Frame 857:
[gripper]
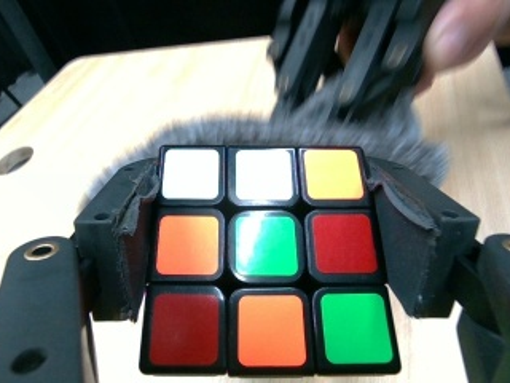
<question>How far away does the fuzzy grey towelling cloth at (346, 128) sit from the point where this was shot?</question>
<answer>14.7 centimeters.</answer>
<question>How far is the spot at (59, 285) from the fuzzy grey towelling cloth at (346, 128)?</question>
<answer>Roughly 12.2 centimeters.</answer>
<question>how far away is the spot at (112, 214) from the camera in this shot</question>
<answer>About 7.2 centimeters from the camera.</answer>
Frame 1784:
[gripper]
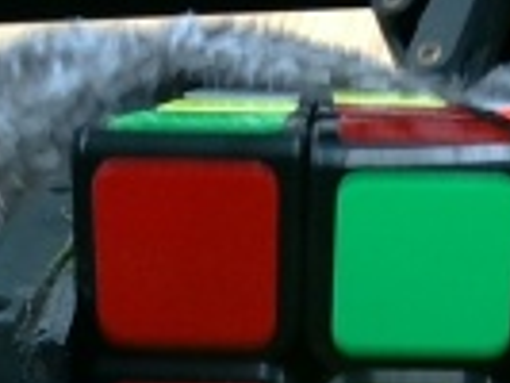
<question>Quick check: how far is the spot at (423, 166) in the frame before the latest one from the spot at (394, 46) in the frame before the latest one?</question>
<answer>The distance is about 4.9 centimeters.</answer>
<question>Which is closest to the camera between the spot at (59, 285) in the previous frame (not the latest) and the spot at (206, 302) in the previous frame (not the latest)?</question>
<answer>The spot at (59, 285) in the previous frame (not the latest), I think.</answer>
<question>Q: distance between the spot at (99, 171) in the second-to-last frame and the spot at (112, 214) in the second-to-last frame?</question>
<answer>Just about 31.0 centimeters.</answer>
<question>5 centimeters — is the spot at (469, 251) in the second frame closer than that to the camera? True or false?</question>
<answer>False.</answer>
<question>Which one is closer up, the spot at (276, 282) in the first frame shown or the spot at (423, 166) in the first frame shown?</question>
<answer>Should be the spot at (276, 282) in the first frame shown.</answer>
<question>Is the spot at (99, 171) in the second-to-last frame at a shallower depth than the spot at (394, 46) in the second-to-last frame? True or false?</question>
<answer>False.</answer>
